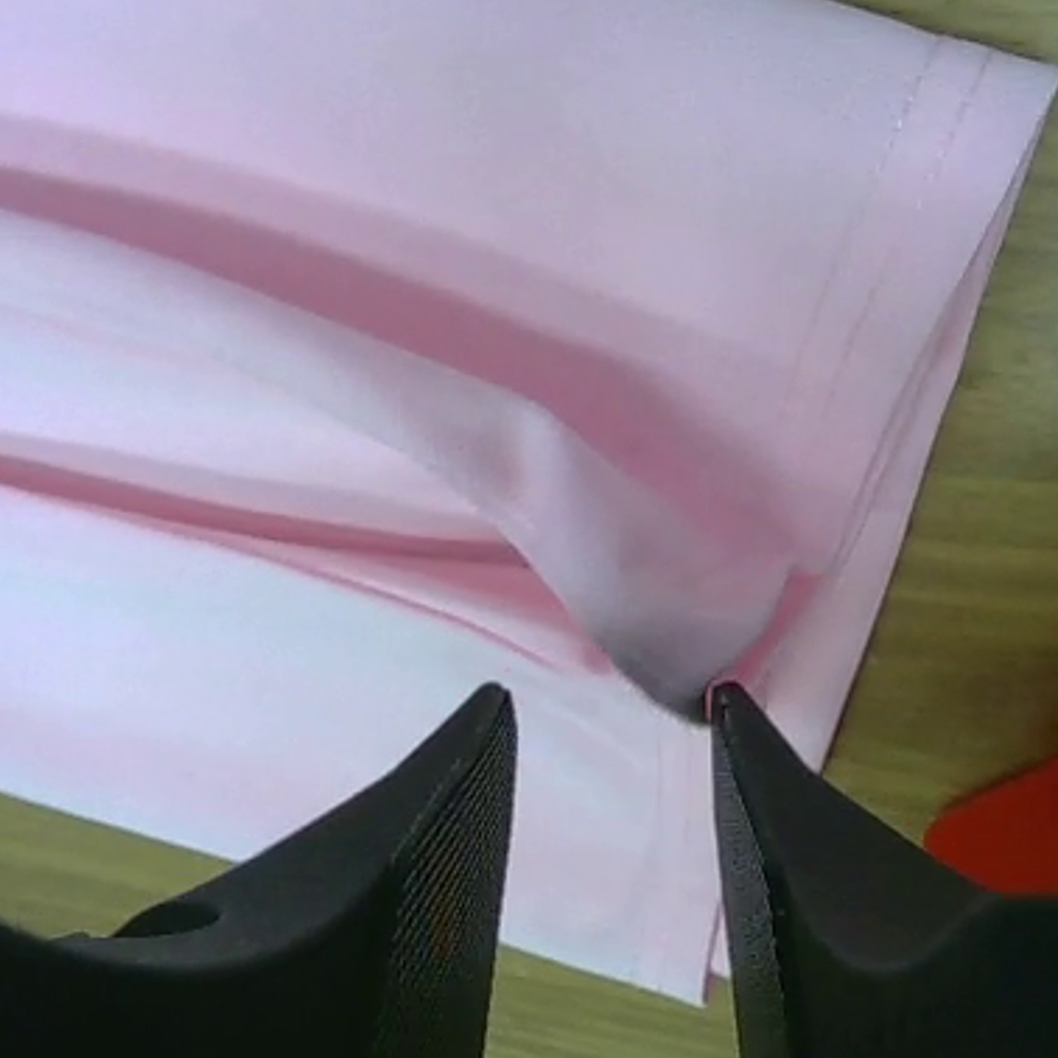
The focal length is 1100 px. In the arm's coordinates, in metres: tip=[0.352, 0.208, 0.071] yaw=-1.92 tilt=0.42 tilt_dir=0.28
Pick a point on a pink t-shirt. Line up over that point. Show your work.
Pink t-shirt: pixel (309, 225)
Going straight down, the gripper lands at: (673, 563)
Gap right in the picture ≈ -0.067 m
Gap up in the picture ≈ 0.048 m
Picture right, in the arm's axes = (cos(yaw), sin(yaw)) = (cos(-1.92), sin(-1.92)) = (-0.342, -0.940)
Picture up, in the arm's axes = (-sin(yaw), cos(yaw)) = (0.940, -0.342)
Move = gap right × picture right + gap up × picture up = -0.067 × (-0.342, -0.940) + 0.048 × (0.940, -0.342) = (0.068, 0.047) m
New position = tip + move = (0.352, 0.208) + (0.068, 0.047) = (0.420, 0.255) m
Length of the move = √(0.068² + 0.047²) = 0.083 m
Already lined up (within 0.02 m)? 0.083 ≥ 0.02, so no
